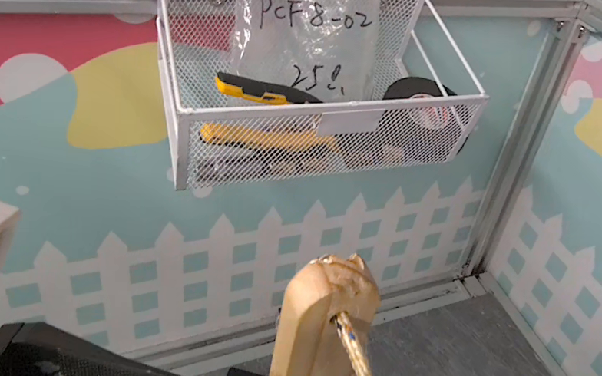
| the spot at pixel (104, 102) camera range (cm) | 48.5 |
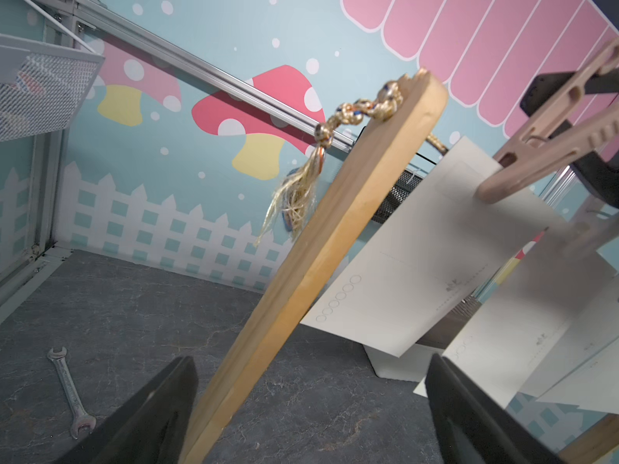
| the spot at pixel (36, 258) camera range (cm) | 50.1 |
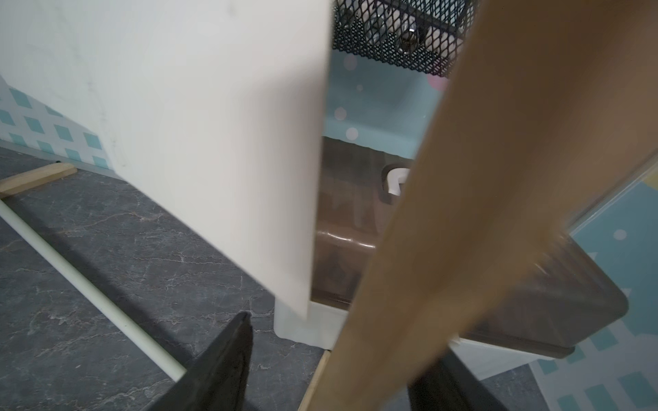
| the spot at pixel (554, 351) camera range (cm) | 24.3 |
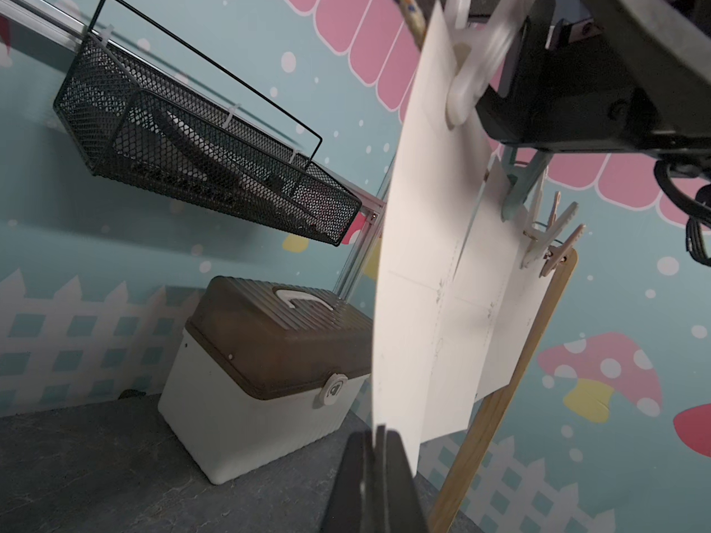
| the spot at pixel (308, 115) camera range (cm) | 68.4 |
